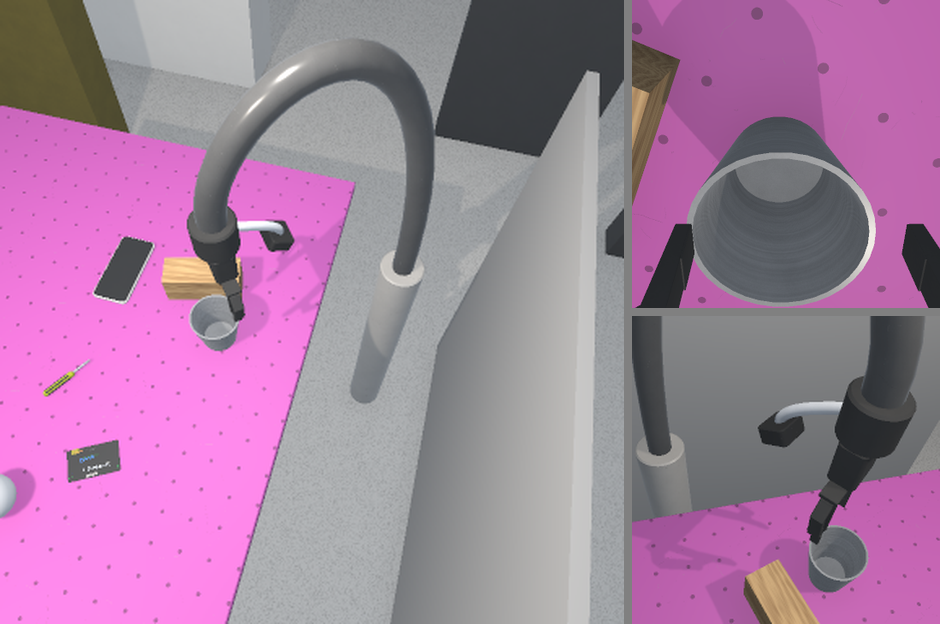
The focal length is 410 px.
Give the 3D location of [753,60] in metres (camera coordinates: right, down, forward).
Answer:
(-0.019, -0.054, 0.237)

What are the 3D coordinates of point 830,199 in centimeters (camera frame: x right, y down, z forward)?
(2.6, 2.7, 24.7)

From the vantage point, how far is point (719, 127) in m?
0.254

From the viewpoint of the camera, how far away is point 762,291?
0.216 meters

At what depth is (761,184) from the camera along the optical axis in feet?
0.880

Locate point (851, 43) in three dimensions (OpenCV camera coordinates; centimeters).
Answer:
(3.7, -6.3, 23.4)

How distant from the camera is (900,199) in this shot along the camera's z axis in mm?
280

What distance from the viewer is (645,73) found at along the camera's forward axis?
195 millimetres

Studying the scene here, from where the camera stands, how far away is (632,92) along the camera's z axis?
17.6 centimetres

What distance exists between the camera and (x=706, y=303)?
31.8 cm

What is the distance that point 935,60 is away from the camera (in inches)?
9.44

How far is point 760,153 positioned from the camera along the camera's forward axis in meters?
0.176
